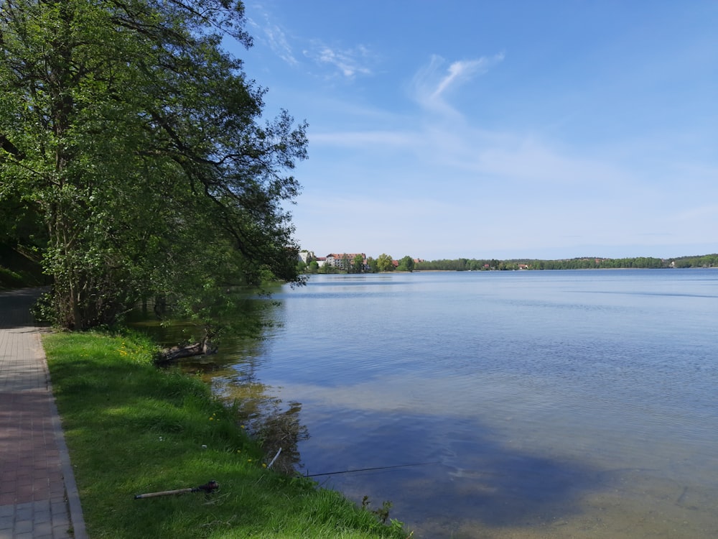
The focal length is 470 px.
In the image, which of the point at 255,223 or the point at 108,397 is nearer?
the point at 108,397

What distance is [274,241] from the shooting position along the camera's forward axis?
16172 millimetres

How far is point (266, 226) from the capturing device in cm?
1603

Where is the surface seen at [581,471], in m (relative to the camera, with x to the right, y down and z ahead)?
(4.10, 3.71, 8.61)

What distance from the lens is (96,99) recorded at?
502 inches

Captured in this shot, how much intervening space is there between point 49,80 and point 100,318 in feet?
26.5

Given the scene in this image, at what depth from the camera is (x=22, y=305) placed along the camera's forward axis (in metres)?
23.1

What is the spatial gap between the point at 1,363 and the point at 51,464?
22.4 feet

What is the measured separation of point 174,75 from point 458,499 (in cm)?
1361

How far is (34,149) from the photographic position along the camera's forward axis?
1295 cm

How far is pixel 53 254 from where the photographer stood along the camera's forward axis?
1328 centimetres

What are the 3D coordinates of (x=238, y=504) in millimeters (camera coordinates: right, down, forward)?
(-1239, 2416, 4820)

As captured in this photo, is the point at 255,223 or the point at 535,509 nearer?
the point at 535,509

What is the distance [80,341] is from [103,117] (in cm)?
612

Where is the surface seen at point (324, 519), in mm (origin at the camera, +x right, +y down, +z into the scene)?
(-367, 2689, 5027)

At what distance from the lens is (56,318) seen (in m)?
16.0

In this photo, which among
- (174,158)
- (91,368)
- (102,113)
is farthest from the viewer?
(174,158)

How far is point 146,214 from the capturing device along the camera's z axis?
13.1m

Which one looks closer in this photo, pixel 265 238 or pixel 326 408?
pixel 326 408

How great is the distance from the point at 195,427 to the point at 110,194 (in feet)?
25.3

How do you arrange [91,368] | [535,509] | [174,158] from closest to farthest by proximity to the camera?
1. [535,509]
2. [91,368]
3. [174,158]

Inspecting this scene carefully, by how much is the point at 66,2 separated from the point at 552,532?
1654cm

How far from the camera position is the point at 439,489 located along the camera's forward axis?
7.78 metres
